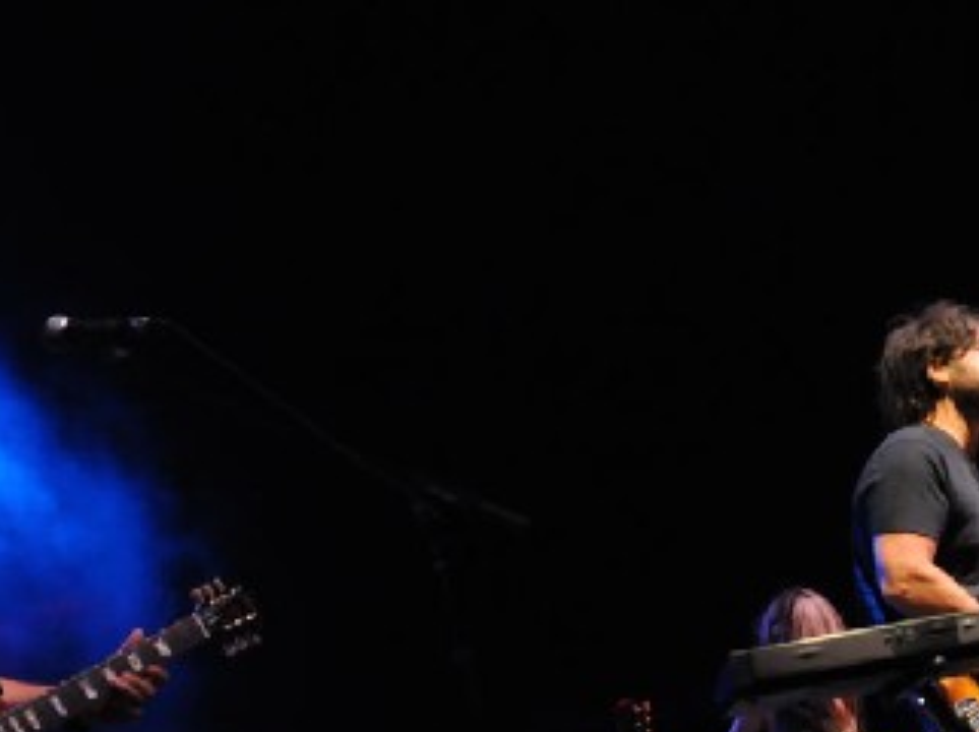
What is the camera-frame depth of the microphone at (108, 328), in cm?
463.3
